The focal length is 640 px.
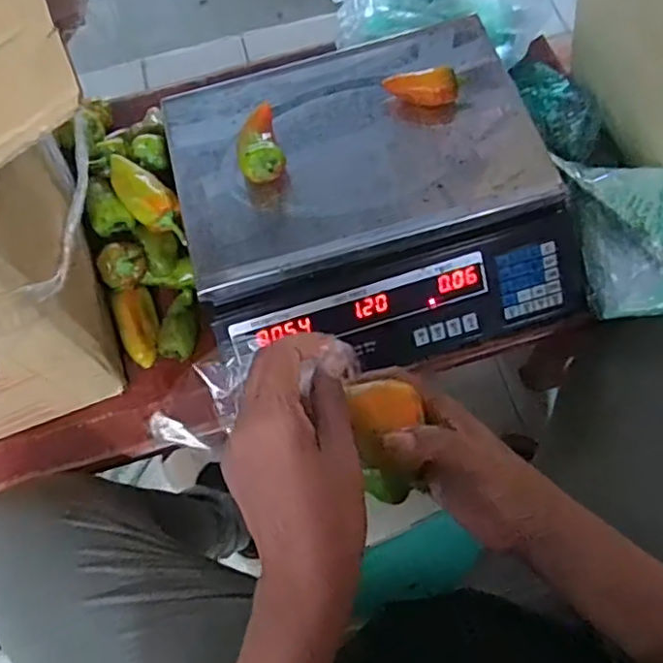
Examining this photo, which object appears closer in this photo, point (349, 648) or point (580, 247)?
point (349, 648)

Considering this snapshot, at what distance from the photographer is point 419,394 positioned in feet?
1.353

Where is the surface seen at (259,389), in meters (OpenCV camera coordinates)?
(-0.038, 0.029, 0.338)

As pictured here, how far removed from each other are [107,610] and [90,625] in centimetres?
1.5

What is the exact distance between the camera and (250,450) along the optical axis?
0.338 metres

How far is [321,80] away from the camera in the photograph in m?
0.609

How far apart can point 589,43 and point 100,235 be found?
0.538m

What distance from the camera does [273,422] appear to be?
1.088ft

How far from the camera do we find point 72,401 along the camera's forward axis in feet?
1.962

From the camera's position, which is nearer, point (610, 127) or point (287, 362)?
point (287, 362)

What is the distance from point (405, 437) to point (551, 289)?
291 mm

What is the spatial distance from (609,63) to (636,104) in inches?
2.14

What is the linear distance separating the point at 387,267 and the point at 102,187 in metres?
0.297

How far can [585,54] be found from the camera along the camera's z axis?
65.5 cm

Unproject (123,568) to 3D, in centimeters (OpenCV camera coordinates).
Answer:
(-16.2, 18.2, 51.3)

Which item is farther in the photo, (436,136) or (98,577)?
(436,136)

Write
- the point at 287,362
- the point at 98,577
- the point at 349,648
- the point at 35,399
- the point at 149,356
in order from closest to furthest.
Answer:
the point at 287,362
the point at 349,648
the point at 98,577
the point at 35,399
the point at 149,356

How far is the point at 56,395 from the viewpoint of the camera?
58.1 cm

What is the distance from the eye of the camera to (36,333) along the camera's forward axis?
48.7 cm

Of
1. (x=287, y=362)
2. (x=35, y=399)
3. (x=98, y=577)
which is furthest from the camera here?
(x=35, y=399)

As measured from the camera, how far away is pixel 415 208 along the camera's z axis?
55.7 centimetres

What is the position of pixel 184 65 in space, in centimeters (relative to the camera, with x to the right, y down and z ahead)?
(-29.2, -53.2, 121.8)

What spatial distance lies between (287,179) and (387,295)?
143 mm
